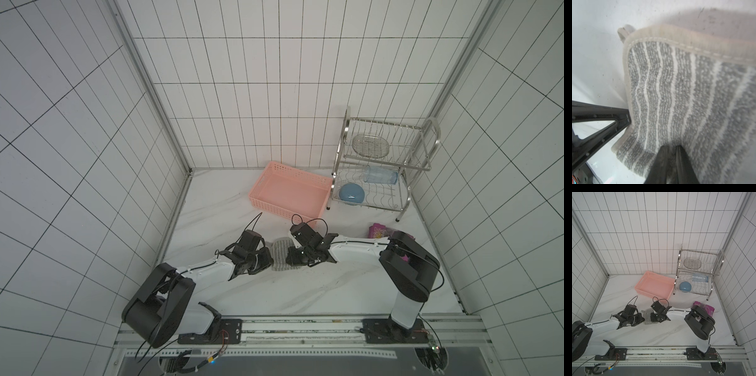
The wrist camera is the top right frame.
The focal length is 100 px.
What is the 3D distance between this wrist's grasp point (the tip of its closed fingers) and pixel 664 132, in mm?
17

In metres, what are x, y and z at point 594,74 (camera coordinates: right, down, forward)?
(-0.110, -0.026, 0.174)

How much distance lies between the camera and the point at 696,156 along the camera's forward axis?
0.085 meters

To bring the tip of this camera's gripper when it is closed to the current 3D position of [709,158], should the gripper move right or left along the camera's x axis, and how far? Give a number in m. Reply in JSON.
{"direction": "right", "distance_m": 0.028}

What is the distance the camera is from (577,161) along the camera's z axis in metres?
0.096

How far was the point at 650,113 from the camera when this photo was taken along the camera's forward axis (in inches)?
4.09

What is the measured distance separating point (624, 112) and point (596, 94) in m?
0.091

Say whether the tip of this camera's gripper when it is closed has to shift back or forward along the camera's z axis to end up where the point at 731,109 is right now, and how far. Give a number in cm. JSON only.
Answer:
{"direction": "back", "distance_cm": 2.7}

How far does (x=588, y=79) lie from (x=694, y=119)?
0.189 m

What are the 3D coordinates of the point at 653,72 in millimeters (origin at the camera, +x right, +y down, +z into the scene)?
(-8, -15, 88)

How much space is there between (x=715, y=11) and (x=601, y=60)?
152 mm

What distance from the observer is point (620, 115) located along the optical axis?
11.6cm

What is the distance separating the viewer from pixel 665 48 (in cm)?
7.6

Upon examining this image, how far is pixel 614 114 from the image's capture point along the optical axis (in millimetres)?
111

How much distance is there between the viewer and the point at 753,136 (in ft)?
0.210

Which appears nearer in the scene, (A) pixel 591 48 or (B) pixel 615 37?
(B) pixel 615 37

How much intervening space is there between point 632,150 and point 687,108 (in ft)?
0.282

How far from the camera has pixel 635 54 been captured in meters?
0.092

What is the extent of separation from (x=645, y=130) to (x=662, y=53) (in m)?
0.076

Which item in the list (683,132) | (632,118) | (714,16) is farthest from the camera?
(632,118)

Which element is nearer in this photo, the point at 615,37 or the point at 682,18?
the point at 682,18

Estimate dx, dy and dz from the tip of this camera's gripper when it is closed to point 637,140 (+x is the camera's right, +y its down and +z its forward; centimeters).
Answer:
(-3.8, 0.2, 2.6)

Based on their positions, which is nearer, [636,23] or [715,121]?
[715,121]

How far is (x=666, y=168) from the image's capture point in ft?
0.230

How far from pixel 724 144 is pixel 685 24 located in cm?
9.0

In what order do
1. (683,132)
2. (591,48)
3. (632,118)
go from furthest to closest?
(591,48) → (632,118) → (683,132)

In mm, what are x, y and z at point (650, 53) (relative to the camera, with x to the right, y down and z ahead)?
(-10, -29, 84)
